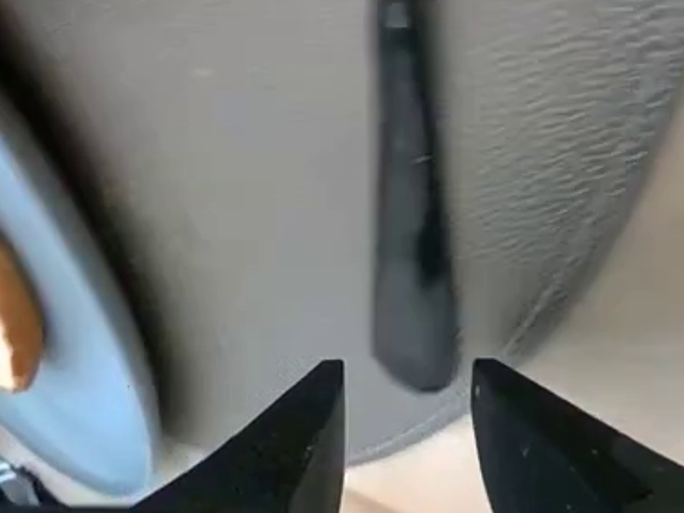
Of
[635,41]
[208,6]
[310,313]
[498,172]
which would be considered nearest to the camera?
[635,41]

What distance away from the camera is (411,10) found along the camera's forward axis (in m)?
0.092

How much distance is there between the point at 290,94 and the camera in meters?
0.114

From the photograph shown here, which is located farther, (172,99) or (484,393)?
(172,99)

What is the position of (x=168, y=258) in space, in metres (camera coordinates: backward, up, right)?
(-0.170, -0.001, -0.049)

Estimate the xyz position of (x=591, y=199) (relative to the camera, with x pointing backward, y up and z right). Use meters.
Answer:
(-0.088, 0.008, 0.037)

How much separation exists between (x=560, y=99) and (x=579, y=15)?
1.1 cm

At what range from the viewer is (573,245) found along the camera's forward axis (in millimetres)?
93

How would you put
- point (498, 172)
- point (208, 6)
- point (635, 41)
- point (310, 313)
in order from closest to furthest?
point (635, 41) → point (498, 172) → point (208, 6) → point (310, 313)

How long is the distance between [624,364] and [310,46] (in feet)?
0.253

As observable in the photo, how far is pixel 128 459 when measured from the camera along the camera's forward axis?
9.66 inches

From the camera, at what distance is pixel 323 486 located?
0.078m

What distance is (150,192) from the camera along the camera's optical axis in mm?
160

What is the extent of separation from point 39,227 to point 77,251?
0.042 m

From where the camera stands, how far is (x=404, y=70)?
0.318 ft

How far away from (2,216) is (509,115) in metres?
0.194

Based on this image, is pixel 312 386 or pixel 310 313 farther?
pixel 310 313

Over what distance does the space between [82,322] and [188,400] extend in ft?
0.165

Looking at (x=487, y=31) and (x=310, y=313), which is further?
(x=310, y=313)

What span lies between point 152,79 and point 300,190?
0.147 feet

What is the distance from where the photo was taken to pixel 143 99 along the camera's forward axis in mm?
142

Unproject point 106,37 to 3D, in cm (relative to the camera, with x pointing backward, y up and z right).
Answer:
(-13.9, 5.0, -5.4)

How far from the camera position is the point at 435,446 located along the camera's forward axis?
0.138 metres
